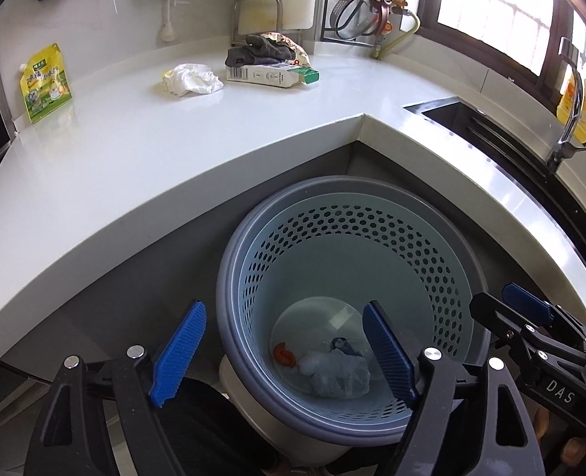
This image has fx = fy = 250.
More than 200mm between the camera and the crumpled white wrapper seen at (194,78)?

Yes

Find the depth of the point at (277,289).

34.6cm

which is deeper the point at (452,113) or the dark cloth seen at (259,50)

The point at (452,113)

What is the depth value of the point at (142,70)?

40.2cm

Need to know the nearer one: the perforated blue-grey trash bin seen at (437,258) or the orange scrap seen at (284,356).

The perforated blue-grey trash bin

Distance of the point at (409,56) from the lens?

56.9cm

